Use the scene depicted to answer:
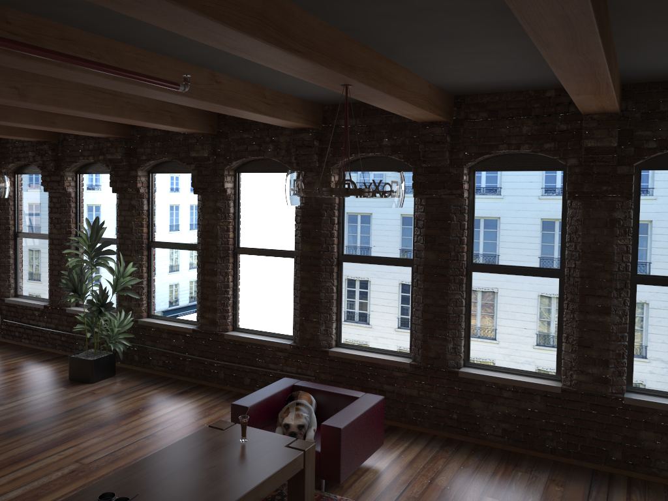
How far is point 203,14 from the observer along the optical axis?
2445 millimetres

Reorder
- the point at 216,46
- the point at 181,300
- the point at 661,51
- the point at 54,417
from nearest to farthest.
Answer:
the point at 216,46, the point at 661,51, the point at 54,417, the point at 181,300

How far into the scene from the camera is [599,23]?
2.58 m

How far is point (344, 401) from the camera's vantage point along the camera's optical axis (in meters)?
5.22

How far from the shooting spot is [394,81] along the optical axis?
4.31 m

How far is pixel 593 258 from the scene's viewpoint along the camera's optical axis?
512cm

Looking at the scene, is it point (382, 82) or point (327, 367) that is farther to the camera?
point (327, 367)

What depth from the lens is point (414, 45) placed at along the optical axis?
3829 millimetres

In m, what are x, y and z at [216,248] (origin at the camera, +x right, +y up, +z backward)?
(-1.45, -0.31, -7.14)

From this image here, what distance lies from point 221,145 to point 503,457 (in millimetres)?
4589

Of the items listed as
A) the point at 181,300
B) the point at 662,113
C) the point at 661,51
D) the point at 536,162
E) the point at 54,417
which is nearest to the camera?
the point at 661,51

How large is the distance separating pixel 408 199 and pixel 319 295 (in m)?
1.45

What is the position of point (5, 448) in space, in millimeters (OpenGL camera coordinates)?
(-3043, -2082, -5353)

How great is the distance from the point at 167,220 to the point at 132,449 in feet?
10.6

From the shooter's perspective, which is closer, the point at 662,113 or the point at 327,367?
the point at 662,113

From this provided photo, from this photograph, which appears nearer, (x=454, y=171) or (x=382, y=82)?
(x=382, y=82)

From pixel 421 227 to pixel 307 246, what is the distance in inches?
53.5

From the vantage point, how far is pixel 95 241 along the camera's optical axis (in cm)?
719

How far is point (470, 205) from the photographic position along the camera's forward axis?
5.79 m

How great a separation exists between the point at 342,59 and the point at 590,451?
412 centimetres

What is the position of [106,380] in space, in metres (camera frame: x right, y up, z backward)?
(-2.91, -2.00, -7.36)

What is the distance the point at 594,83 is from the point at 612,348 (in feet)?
8.45

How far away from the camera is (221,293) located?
282 inches
